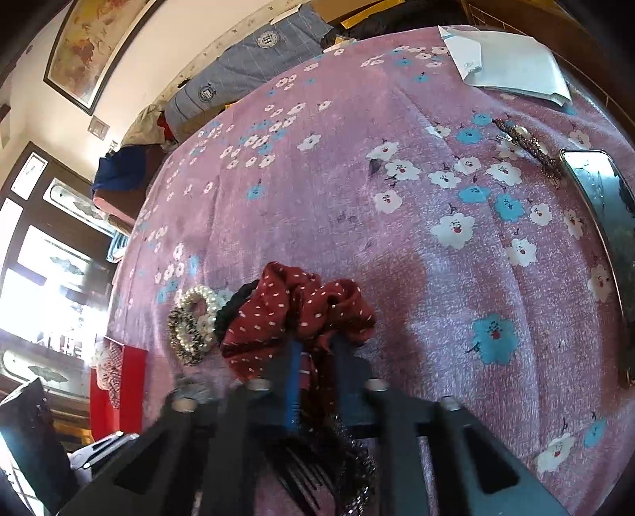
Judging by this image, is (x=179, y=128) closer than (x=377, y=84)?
No

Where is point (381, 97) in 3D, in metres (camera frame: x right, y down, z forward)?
(0.072, -0.187, 0.201)

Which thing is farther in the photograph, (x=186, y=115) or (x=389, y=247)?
(x=186, y=115)

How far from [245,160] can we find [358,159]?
0.17 meters

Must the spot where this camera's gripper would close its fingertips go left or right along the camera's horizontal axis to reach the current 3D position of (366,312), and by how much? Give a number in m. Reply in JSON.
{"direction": "right", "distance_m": 0.025}

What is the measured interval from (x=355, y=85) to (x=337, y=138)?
0.11m

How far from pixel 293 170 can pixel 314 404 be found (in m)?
0.20

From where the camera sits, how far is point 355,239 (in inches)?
6.27

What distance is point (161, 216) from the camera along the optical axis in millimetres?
388

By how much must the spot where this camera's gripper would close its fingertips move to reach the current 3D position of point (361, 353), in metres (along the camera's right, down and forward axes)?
(0.026, 0.009, 0.002)

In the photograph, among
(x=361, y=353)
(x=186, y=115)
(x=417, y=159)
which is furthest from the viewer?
(x=186, y=115)

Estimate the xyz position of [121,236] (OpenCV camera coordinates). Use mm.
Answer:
(-2147, -421, 2081)

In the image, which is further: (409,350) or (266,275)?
(266,275)

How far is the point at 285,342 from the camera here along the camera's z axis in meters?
0.11

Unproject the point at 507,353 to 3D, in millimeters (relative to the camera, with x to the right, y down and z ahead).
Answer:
(98, 40, 89)

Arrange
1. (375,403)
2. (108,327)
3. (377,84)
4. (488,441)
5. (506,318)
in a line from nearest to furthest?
1. (488,441)
2. (375,403)
3. (506,318)
4. (377,84)
5. (108,327)

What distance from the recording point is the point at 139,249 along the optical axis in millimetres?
400

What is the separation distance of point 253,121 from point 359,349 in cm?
37.4

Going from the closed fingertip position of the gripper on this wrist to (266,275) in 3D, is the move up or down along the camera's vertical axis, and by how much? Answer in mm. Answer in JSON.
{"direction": "up", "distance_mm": 36}

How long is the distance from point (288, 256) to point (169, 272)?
7.84 inches

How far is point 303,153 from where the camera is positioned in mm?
224

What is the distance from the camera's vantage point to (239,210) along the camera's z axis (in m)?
0.24

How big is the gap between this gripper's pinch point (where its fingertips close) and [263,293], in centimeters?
3.9

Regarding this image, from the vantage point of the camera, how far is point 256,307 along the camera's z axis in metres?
0.13

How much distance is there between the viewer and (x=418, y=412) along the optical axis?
2.56 inches

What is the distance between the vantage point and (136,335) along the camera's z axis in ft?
0.94
